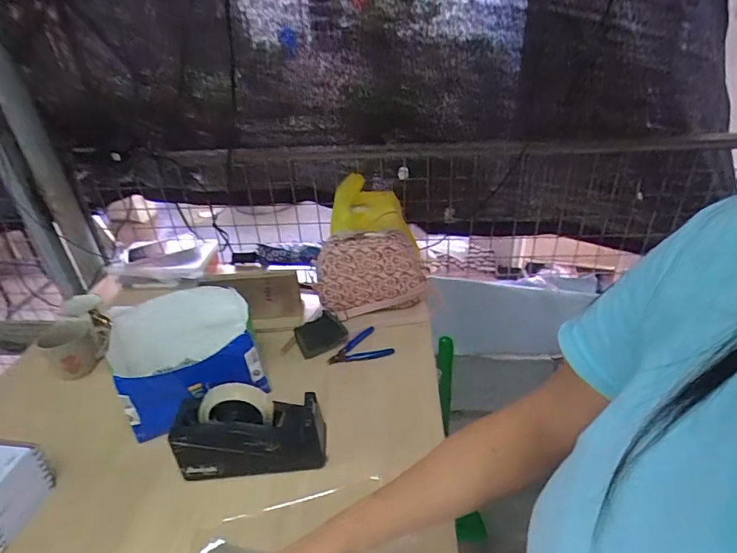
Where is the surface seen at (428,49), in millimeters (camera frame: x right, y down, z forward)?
(134, -505, 982)

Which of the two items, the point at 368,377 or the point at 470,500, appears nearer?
the point at 470,500

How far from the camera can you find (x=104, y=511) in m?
0.631

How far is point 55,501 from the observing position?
0.640 meters

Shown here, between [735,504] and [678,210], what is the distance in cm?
124.8

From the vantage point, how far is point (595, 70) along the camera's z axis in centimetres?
107.0

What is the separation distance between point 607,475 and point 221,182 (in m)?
1.139

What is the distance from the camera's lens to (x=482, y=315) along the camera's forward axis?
1349mm

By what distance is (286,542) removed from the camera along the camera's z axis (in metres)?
0.558

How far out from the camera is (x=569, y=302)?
136.0 cm

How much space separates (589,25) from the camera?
1.018 m

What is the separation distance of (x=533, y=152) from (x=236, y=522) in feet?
3.339

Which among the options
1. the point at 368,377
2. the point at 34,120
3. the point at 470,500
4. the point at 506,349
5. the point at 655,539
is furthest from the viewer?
the point at 506,349

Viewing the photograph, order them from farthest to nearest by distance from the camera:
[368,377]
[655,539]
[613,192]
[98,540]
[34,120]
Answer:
[613,192] → [34,120] → [368,377] → [98,540] → [655,539]

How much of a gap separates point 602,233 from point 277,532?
1098mm

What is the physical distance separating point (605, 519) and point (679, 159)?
1244 millimetres

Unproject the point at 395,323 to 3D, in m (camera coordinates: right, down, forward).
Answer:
(0.058, 0.101, 0.953)

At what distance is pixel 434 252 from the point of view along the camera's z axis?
1231mm

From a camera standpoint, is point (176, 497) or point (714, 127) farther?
point (714, 127)

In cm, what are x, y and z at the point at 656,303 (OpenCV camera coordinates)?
(16.0, 1.5, 24.6)

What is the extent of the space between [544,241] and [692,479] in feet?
3.750

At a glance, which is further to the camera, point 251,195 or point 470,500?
point 251,195

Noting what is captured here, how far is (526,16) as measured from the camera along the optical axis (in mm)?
1004
